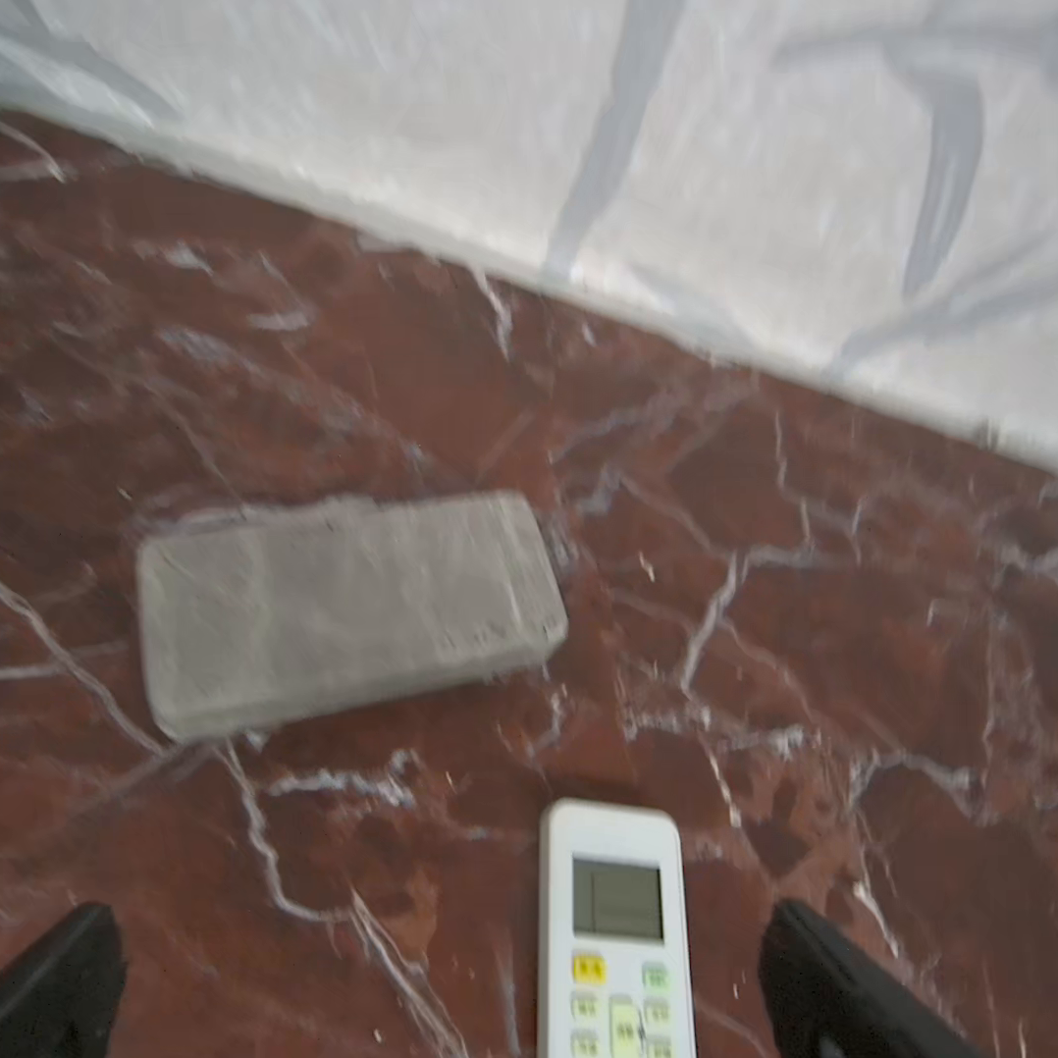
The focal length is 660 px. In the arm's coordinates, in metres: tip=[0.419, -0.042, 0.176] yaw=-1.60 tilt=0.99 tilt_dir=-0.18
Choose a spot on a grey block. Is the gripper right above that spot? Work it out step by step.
Grey block: at (347, 609)
Going straight down, the gripper lands at: (331, 956)
Offset right in the image ≈ -0.005 m (as if seen from straight overhead; perspective puts the point's pixel right of the landing spot)
Offset up in the image ≈ 0.108 m
Image right, in the arm's axes = (cos(yaw), sin(yaw)) = (cos(-1.60), sin(-1.60)) = (-0.029, -1.000)
Image up, in the arm's axes = (-sin(yaw), cos(yaw)) = (1.000, -0.029)
Move = offset right * image right + offset up * image up = -0.005 * (-0.029, -1.000) + 0.108 * (1.000, -0.029) = (0.108, 0.002) m
Target = tip + move = (0.419, -0.042) + (0.108, 0.002) = (0.527, -0.040) m
Length of the move = sqrt(0.108^2 + 0.002^2) = 0.108 m
Lined up (within 0.02 m)? 0.108 >= 0.02, so no
